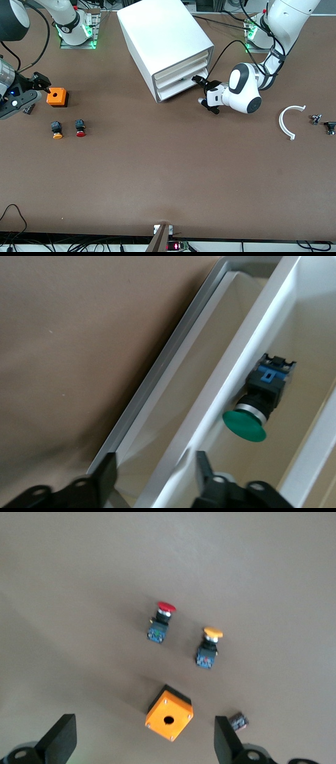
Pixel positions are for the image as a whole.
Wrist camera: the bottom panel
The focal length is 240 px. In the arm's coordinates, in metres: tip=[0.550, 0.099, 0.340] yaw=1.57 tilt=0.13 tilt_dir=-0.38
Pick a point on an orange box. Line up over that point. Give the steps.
Orange box: at (170, 713)
Where the gripper would land: (163, 628)
Error right in the image ≈ 0.012 m
Error up in the image ≈ -0.167 m
Image right, in the arm's axes = (cos(yaw), sin(yaw)) = (cos(1.57), sin(1.57)) = (0.001, 1.000)
Image up, in the arm's axes = (-sin(yaw), cos(yaw)) = (-1.000, 0.001)
Move = error right × image right + error up × image up = 0.012 × (0.001, 1.000) + (-0.167) × (-1.000, 0.001) = (0.167, 0.012) m
New position = tip + move = (0.550, 0.099) + (0.167, 0.012) = (0.717, 0.111) m
Length of the move = √(0.167² + 0.012²) = 0.167 m
Already lined up (within 0.02 m)? 0.167 ≥ 0.02, so no
